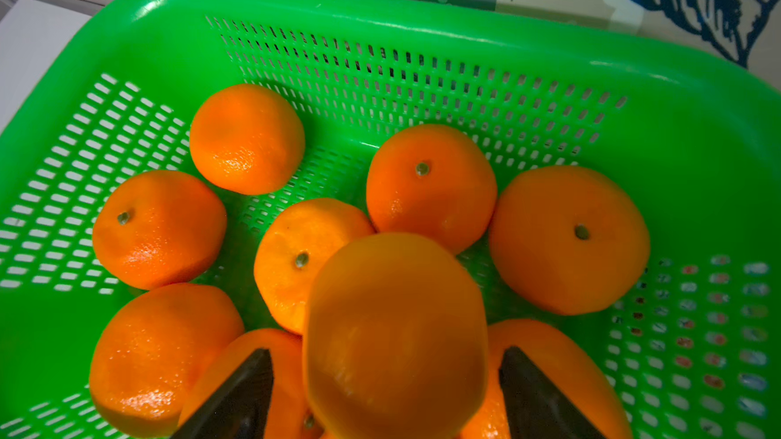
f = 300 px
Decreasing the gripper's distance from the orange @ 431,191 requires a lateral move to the right.
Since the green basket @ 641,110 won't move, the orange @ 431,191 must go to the right in the image to meet it.
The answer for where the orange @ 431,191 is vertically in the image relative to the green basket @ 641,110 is down.
